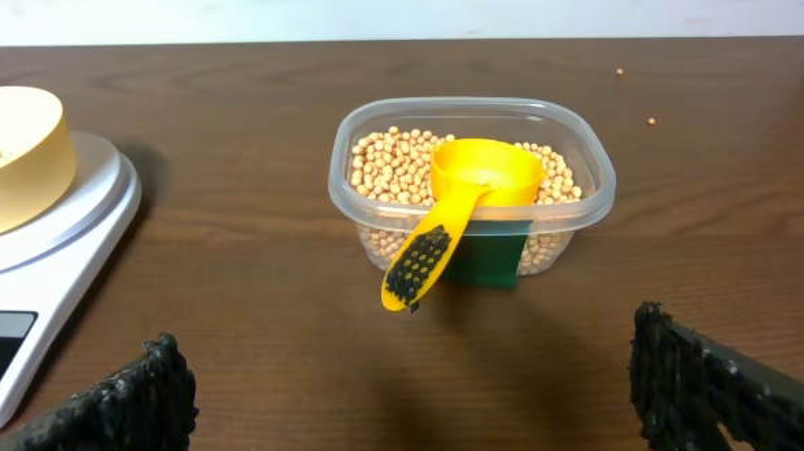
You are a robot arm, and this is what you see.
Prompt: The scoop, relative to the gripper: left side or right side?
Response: right

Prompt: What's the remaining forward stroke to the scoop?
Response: approximately 128 mm

